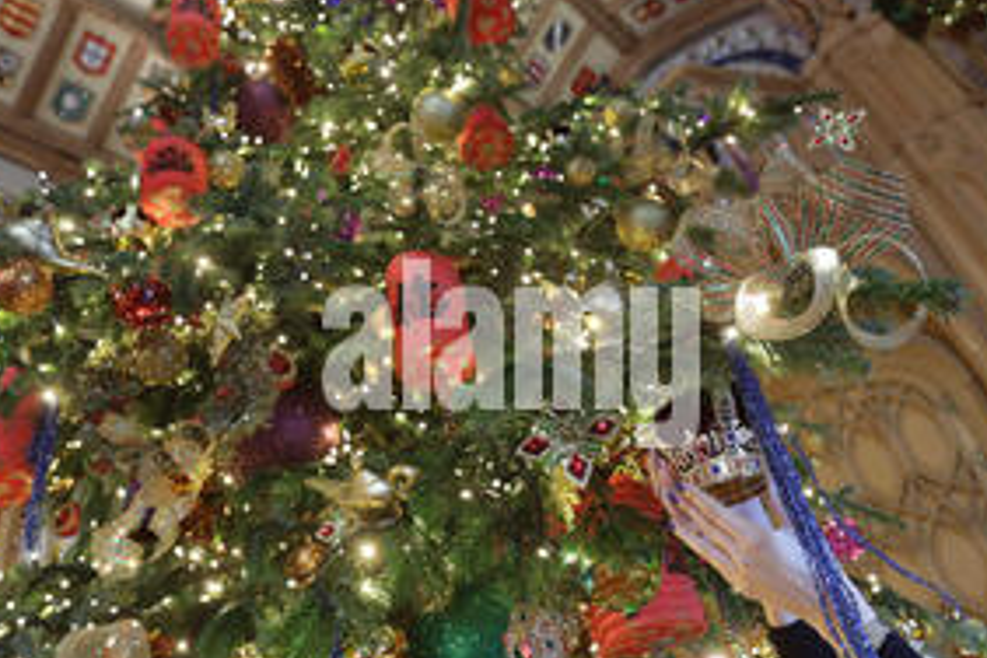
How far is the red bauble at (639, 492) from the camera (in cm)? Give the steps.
Opposite edges: (608, 483), (662, 506)
Physical size ≈ 11.9 cm
Apparent size = sqrt((662 - 608)^2 + (506 - 483)^2) = 59 px
Focal length ≈ 640 px
Depth = focal length * physical size / apparent size = 640 * 11.9 / 59 = 129.1 cm
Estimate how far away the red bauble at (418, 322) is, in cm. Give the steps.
Opposite edges: (413, 252), (428, 406)
Physical size ≈ 31.1 cm
Apparent size = sqrt((428 - 413)^2 + (406 - 252)^2) = 155 px
Depth = focal length * physical size / apparent size = 640 * 31.1 / 155 = 128.4 cm
